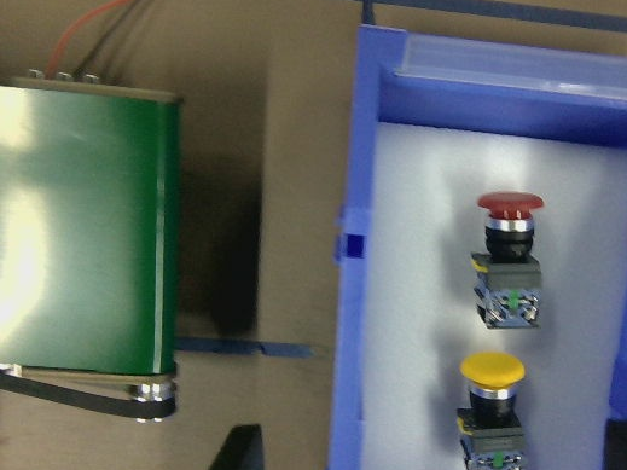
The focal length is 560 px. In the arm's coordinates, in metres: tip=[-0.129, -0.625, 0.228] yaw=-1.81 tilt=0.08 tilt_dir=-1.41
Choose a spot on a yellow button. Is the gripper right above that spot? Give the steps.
Yellow button: at (492, 417)
Going straight down, the gripper lands at: (386, 298)
Offset right in the picture ≈ 0.061 m
Offset up in the picture ≈ -0.070 m
Picture right, in the arm's axes = (cos(yaw), sin(yaw)) = (cos(-1.81), sin(-1.81)) = (-0.237, -0.972)
Picture up, in the arm's axes = (-sin(yaw), cos(yaw)) = (0.972, -0.237)
Move = offset right * picture right + offset up * picture up = 0.061 * (-0.237, -0.972) + (-0.070) * (0.972, -0.237) = (-0.082, -0.043) m
New position = tip + move = (-0.129, -0.625) + (-0.082, -0.043) = (-0.211, -0.668) m
Distance to move = sqrt((-0.082)^2 + (-0.043)^2) = 0.093 m
Lined up (within 0.02 m)? 0.093 >= 0.02, so no
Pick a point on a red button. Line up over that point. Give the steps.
Red button: at (510, 259)
Going straight down, the gripper lands at: (386, 298)
Offset right in the picture ≈ 0.072 m
Offset up in the picture ≈ 0.027 m
Picture right, in the arm's axes = (cos(yaw), sin(yaw)) = (cos(-1.81), sin(-1.81)) = (-0.237, -0.972)
Picture up, in the arm's axes = (-sin(yaw), cos(yaw)) = (0.972, -0.237)
Move = offset right * picture right + offset up * picture up = 0.072 * (-0.237, -0.972) + 0.027 * (0.972, -0.237) = (0.009, -0.076) m
New position = tip + move = (-0.129, -0.625) + (0.009, -0.076) = (-0.120, -0.701) m
Distance to move = sqrt(0.009^2 + (-0.076)^2) = 0.077 m
Lined up before the move (within 0.02 m)? 0.077 >= 0.02, so no
